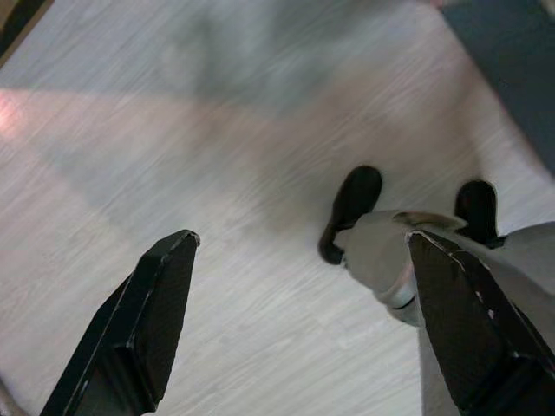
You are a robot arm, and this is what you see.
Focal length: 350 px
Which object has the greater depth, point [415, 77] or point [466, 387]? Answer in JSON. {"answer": "point [415, 77]"}
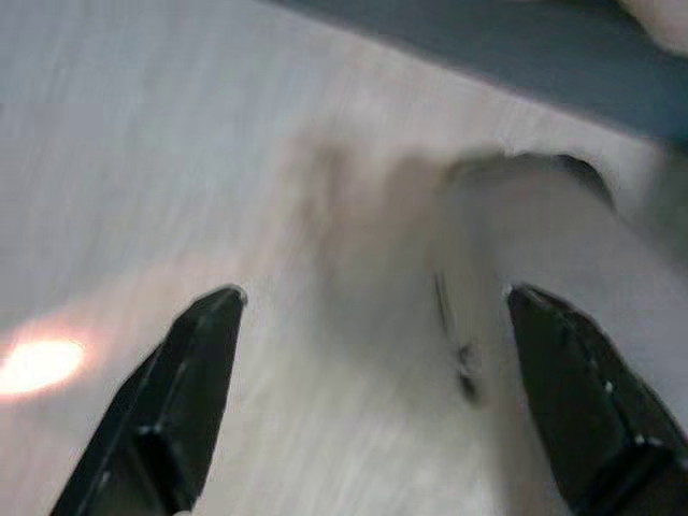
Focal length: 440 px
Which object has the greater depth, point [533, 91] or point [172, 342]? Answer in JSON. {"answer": "point [533, 91]"}
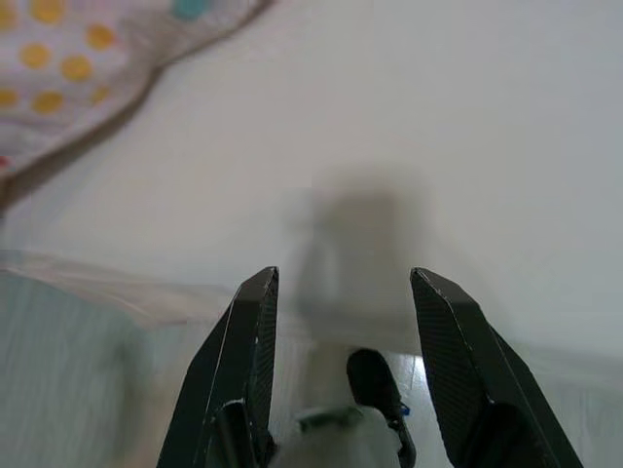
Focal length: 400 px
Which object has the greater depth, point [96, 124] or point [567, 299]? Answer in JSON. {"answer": "point [96, 124]"}
